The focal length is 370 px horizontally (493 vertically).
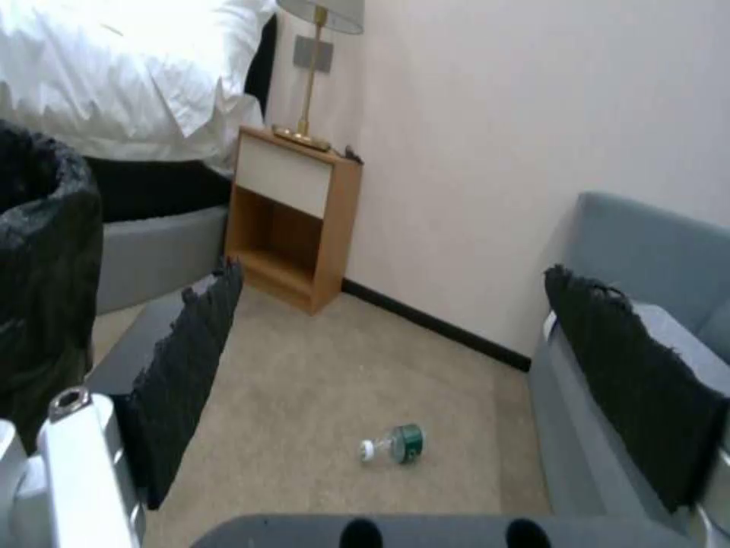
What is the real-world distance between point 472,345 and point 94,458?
5.145 feet

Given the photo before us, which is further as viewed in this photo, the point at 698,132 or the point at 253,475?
the point at 698,132

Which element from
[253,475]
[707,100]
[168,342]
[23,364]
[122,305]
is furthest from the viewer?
[707,100]

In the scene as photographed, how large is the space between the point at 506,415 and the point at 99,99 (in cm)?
129.5

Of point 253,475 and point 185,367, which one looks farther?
point 253,475

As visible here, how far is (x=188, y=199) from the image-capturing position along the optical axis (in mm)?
1252

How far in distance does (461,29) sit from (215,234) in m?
1.111

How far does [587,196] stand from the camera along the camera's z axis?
4.136 feet

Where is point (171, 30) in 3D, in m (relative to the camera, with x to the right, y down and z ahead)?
(-0.724, -0.681, 1.368)

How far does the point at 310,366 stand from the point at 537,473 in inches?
25.94

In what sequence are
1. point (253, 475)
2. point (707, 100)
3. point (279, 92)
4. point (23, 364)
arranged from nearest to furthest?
point (23, 364)
point (253, 475)
point (707, 100)
point (279, 92)

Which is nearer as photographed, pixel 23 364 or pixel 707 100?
pixel 23 364

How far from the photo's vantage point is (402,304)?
1.606m

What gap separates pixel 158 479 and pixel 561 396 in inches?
39.12

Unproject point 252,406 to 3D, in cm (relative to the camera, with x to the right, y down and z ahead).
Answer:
(-27.4, 23.8, 89.1)

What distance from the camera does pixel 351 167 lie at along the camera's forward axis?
56.79 inches

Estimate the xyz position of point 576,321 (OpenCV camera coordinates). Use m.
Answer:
(0.059, 0.010, 0.103)

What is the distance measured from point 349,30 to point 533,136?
2.471ft

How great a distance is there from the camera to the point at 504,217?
1449 mm

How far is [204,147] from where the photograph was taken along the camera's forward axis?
1175 millimetres

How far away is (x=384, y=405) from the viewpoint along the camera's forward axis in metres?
1.042

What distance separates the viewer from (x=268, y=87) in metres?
1.655

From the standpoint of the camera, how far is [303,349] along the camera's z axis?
3.825 feet
